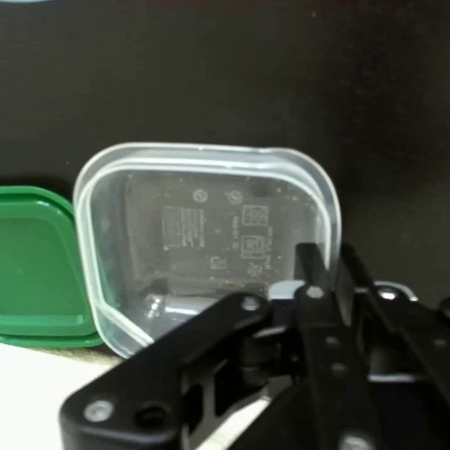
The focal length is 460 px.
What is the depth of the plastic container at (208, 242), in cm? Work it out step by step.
Real size ≈ 10.4 cm
Opposite edges: (84, 267), (320, 165)
Size in the image = sqrt((320 - 84)^2 + (267 - 165)^2) = 257 px
Depth = focal length * real size / size in the image = 460 * 10.4 / 257 = 18.6 cm
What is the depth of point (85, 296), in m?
0.220
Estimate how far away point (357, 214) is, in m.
0.182
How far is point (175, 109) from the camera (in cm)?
17.4
